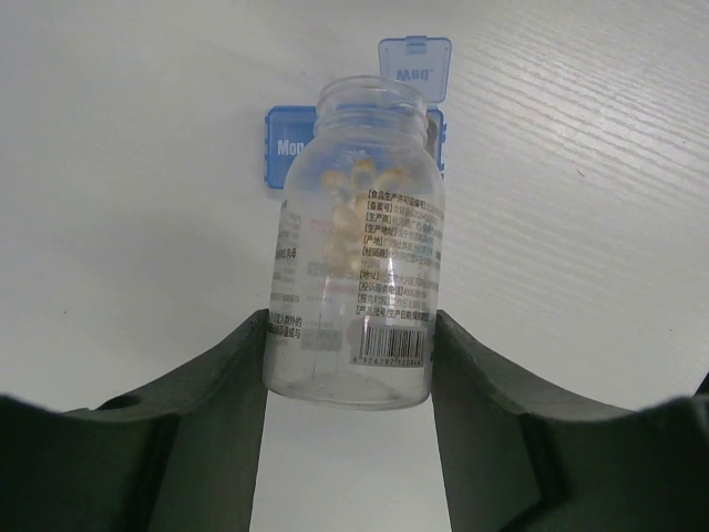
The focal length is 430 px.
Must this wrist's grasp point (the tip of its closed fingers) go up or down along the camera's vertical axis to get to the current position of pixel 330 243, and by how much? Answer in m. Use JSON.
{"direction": "up", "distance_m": 0.025}

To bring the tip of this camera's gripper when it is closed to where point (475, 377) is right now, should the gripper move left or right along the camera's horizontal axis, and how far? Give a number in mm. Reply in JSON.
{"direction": "right", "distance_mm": 26}

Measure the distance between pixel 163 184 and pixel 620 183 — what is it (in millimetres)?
240

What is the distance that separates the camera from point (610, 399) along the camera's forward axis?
22.4 centimetres

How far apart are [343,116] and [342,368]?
7.1 centimetres

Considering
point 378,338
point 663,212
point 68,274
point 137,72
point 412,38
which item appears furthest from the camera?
point 68,274

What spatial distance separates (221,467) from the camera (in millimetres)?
91

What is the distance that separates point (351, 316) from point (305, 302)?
0.013m

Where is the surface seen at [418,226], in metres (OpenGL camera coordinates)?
(0.016, 0.012, -0.118)

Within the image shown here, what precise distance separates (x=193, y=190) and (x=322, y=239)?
0.154m

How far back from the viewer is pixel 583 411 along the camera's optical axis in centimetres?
6.6

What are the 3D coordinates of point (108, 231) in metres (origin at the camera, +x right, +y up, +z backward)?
(-0.146, 0.022, -0.251)

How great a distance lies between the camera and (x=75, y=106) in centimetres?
24.3

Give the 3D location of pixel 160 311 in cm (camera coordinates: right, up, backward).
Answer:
(-11.7, -2.5, -25.4)

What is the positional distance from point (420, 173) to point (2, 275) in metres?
0.280

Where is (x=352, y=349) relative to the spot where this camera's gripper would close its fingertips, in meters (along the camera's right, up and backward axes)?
(0.000, -0.002, 0.040)

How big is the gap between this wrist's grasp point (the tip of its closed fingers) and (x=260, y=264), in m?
0.107

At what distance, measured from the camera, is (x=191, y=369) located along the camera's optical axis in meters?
0.097

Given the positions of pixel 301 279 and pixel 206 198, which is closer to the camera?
pixel 301 279

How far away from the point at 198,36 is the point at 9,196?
5.97 inches

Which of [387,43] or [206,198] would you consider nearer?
[387,43]

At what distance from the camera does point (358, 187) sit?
0.116 meters

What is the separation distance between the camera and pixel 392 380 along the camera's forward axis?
11.1 cm

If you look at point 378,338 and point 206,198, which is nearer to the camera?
point 378,338

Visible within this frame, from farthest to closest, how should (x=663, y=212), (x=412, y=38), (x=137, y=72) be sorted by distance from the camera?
(x=137, y=72) → (x=663, y=212) → (x=412, y=38)

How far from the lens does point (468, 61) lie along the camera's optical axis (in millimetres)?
211

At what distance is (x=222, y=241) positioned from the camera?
9.53 inches
